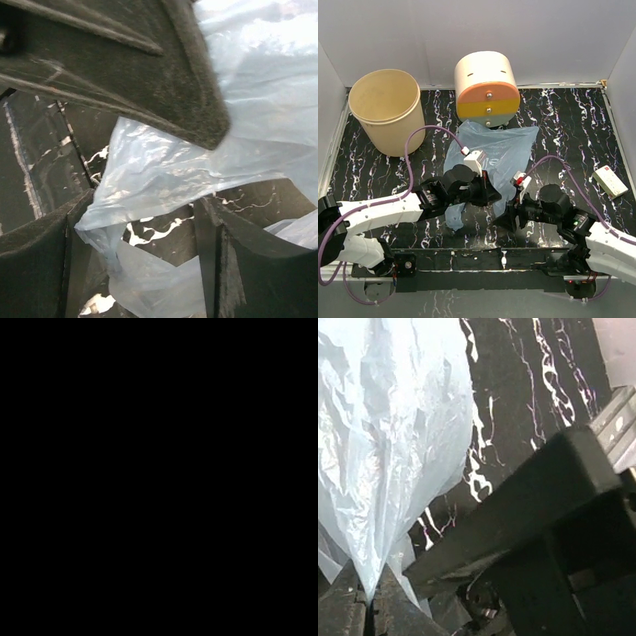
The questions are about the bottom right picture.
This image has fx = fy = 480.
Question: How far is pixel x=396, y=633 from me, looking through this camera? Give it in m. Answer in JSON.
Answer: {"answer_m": 0.08}

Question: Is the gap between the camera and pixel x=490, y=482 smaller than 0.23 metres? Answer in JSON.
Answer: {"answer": false}

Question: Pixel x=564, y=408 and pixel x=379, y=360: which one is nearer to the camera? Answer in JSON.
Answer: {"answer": "pixel x=379, y=360"}

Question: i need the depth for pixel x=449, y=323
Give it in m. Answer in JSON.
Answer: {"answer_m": 0.16}

